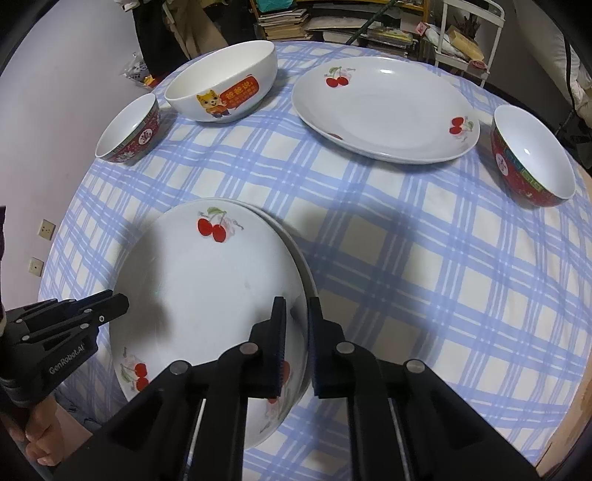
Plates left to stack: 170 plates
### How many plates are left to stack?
170 plates

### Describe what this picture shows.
A black gripper is positioned over a stack of cherry-decorated white plates on a checked tablecloth, with another plate and several bowls set out nearby and a second black device at the left.

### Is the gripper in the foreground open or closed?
Nearly closed, with a narrow gap

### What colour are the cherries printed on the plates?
Red

### From this vantage point, how far off is the spot near (212, 103)?
0.175 meters

